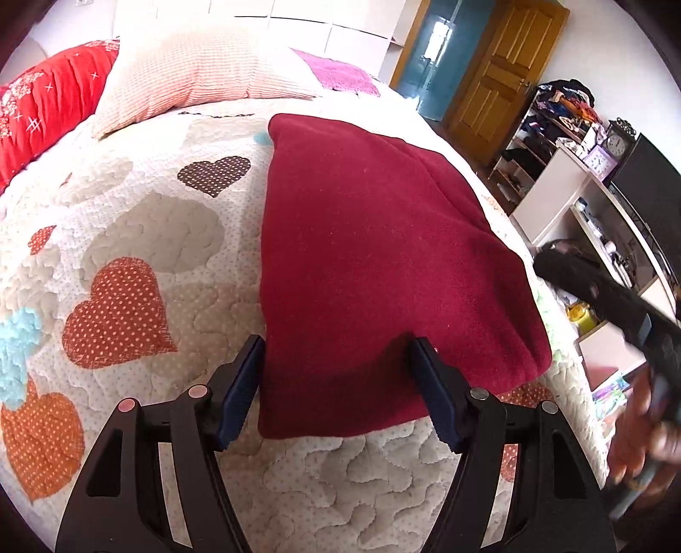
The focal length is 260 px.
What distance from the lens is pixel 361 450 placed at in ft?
0.402

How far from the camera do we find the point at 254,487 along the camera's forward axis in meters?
0.097

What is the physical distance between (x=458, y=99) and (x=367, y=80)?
2.598 metres

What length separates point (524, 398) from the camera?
155mm

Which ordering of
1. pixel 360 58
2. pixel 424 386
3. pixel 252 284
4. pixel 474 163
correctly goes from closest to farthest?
pixel 424 386, pixel 252 284, pixel 360 58, pixel 474 163

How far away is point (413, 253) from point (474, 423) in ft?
0.348

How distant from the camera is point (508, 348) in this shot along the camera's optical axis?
0.130m

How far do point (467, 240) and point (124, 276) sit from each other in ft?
0.817

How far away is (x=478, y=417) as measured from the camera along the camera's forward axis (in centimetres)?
6.1

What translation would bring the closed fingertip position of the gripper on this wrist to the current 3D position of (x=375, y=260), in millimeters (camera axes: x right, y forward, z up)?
(21, 10, 45)

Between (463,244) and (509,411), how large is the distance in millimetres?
125

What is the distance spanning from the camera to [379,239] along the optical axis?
149 mm

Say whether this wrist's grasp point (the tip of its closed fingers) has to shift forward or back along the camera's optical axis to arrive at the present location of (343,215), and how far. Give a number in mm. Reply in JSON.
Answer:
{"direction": "forward", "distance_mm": 23}

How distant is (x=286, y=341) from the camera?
0.375ft

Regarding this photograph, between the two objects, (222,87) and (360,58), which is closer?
(222,87)

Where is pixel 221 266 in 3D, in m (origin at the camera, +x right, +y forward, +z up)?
(-0.082, 0.175, 0.009)

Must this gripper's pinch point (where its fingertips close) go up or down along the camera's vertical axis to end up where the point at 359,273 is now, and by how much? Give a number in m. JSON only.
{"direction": "up", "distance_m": 0.037}

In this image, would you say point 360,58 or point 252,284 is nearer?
point 252,284

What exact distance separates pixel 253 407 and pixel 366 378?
62 millimetres

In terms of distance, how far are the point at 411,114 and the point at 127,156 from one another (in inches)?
23.82

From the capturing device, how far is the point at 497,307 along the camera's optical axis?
14.4 centimetres

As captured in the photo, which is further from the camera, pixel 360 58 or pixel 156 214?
pixel 360 58

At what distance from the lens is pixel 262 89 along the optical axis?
1.165ft

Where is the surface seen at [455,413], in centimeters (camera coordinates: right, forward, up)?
(3.7, 6.7, -4.1)

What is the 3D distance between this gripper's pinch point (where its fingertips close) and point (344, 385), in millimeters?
26

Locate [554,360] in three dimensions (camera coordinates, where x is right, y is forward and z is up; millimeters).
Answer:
(221, 187, -83)

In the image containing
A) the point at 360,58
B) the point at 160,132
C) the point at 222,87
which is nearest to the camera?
the point at 160,132
